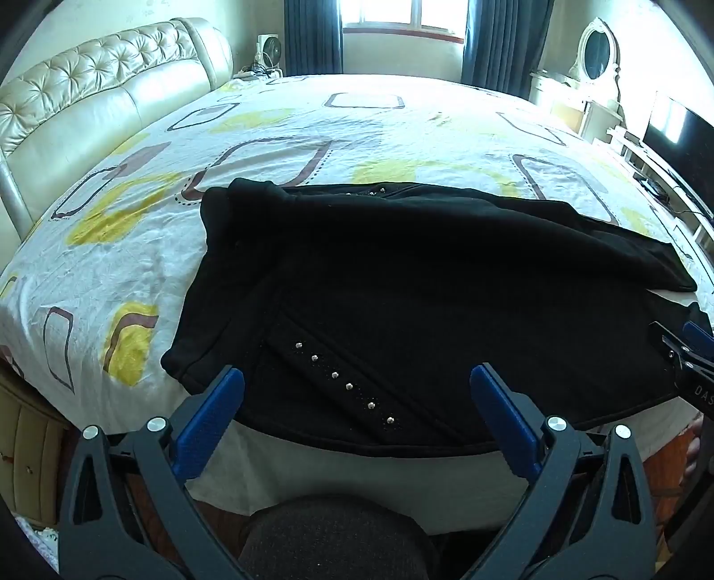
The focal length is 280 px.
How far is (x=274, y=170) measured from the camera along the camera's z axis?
37.1cm

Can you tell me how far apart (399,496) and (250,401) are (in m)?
0.13

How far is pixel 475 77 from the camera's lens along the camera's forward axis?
213.4cm

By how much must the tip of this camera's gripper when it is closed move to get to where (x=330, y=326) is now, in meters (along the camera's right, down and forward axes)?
(-0.018, -0.009, 0.055)

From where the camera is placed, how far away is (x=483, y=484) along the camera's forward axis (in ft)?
0.53

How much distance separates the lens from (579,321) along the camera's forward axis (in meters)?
0.18

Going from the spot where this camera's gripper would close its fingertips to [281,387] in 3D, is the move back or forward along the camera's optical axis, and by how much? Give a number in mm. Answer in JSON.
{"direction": "forward", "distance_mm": 32}

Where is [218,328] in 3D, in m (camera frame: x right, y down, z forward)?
(-0.105, 0.031, 0.190)

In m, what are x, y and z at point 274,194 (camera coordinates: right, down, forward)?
(-0.072, -0.082, 0.224)

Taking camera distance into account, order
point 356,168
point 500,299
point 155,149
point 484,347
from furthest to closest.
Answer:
1. point 155,149
2. point 356,168
3. point 500,299
4. point 484,347

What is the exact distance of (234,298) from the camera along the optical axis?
206 mm

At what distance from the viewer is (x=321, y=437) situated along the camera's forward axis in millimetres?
144

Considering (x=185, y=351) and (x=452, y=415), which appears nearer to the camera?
(x=452, y=415)

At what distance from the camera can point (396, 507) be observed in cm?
15.6

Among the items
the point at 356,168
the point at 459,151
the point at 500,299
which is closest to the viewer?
the point at 500,299

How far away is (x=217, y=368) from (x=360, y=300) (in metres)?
0.11

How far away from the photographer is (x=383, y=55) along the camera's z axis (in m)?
2.15

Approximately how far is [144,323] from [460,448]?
27.5cm

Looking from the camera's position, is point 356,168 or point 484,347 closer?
point 484,347

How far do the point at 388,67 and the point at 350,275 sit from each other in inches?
123.90

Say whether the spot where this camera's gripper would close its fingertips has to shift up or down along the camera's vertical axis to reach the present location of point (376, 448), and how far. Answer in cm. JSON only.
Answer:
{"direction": "down", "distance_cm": 5.9}

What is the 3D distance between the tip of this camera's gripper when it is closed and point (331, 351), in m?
0.04

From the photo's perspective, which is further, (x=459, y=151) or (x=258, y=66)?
(x=258, y=66)

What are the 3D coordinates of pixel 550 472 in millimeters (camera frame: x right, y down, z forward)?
(48, 45, 43)

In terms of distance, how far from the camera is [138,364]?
0.568ft

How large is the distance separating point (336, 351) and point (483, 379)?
0.10 metres

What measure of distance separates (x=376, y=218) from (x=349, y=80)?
1180 mm
